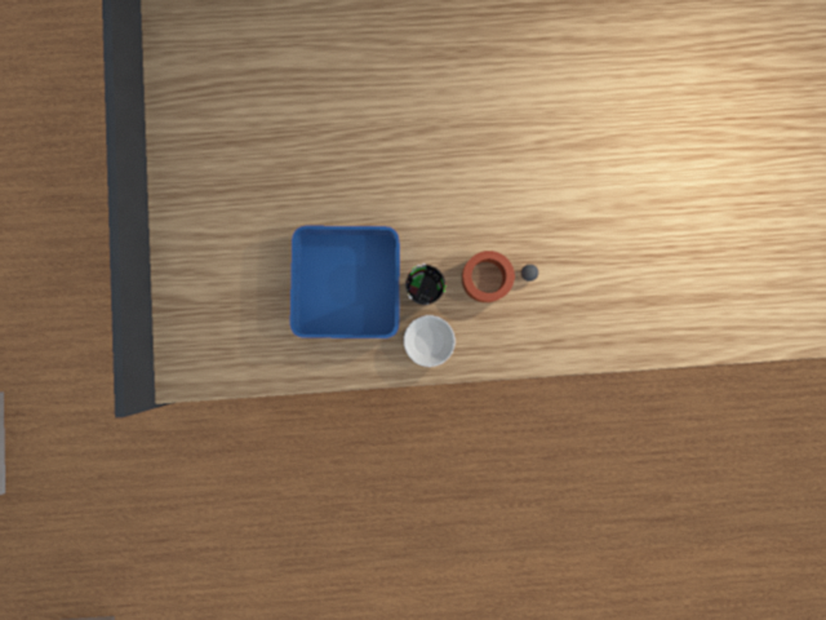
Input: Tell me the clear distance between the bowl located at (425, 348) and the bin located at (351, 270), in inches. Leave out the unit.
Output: 0.7
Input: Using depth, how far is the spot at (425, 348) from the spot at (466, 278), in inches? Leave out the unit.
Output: 7.1
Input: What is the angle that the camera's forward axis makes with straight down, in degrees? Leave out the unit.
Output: 3
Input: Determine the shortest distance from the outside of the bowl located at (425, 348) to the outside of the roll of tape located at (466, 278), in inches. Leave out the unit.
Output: 3.2
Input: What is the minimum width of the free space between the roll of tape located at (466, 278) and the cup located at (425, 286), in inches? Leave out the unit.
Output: 2.0
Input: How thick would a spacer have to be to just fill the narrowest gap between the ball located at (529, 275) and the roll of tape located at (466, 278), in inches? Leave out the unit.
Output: 0.8
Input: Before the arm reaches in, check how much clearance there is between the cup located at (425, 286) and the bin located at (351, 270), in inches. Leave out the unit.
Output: 0.7
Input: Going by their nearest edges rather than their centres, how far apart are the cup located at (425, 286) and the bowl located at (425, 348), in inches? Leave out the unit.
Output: 0.9
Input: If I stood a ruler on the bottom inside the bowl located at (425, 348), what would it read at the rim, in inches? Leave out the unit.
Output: 1.4
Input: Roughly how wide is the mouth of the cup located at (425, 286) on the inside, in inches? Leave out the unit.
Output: 3.1
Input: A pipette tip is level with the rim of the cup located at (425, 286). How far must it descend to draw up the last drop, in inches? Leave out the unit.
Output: 4.8
